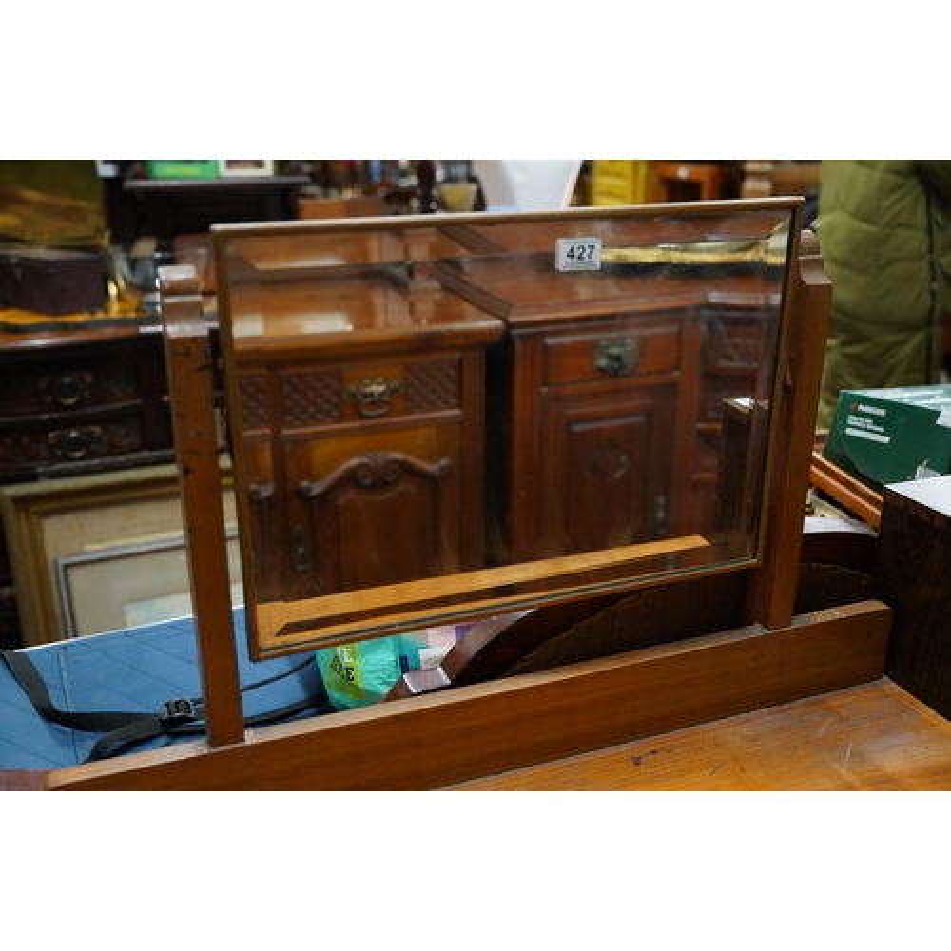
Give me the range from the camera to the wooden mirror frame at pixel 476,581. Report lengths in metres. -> I'd say 1.52 meters.
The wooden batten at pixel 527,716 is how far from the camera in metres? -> It's roughly 1.50 meters from the lens.
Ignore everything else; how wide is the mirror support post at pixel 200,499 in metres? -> It measures about 0.03 meters.
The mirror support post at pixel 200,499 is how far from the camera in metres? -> Approximately 1.34 meters.
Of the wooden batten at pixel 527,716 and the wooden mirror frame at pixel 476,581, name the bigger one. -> The wooden batten.
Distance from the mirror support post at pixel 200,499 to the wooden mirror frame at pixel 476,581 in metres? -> I get 0.31 meters.
